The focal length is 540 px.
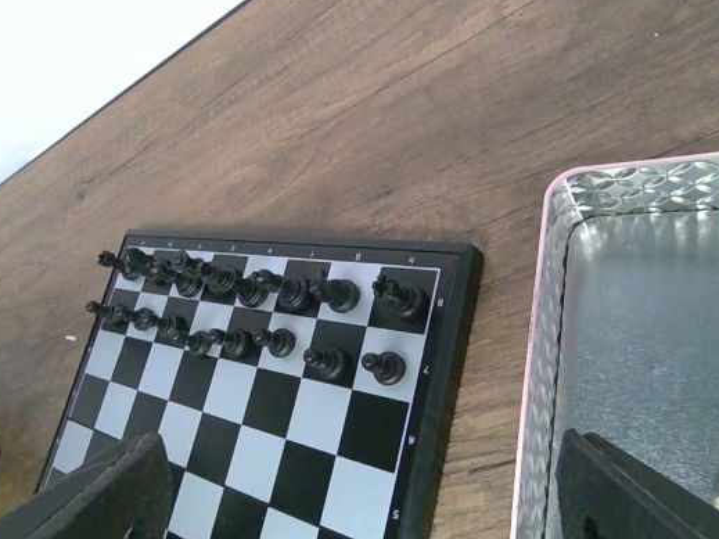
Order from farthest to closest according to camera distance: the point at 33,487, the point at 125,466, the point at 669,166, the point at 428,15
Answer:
1. the point at 33,487
2. the point at 428,15
3. the point at 669,166
4. the point at 125,466

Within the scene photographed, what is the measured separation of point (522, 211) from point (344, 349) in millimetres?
111

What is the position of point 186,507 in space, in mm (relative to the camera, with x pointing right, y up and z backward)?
(-94, -129, -289)

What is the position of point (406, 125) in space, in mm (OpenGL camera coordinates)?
(28, 85, -321)

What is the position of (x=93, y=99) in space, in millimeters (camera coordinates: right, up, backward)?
(-279, 179, -561)

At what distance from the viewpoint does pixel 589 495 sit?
88 mm

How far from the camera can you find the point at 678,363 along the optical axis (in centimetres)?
20.9

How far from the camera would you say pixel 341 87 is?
36.2 centimetres

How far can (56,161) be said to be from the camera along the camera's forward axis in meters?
0.55

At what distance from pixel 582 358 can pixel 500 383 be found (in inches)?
1.44

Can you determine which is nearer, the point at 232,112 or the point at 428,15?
the point at 428,15

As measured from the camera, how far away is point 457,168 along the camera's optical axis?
0.960 ft

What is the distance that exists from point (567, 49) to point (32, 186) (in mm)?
531

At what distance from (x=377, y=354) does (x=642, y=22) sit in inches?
8.17

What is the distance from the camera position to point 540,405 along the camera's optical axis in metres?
0.21

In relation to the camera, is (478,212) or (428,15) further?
(428,15)

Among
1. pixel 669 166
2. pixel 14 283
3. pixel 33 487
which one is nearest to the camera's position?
pixel 669 166

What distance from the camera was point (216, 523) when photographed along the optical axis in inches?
10.87

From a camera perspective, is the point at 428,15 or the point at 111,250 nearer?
the point at 428,15

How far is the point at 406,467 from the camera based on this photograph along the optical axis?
0.23 metres

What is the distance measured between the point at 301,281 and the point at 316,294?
24 millimetres

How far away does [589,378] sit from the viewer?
0.732 feet

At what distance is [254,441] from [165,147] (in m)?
0.28
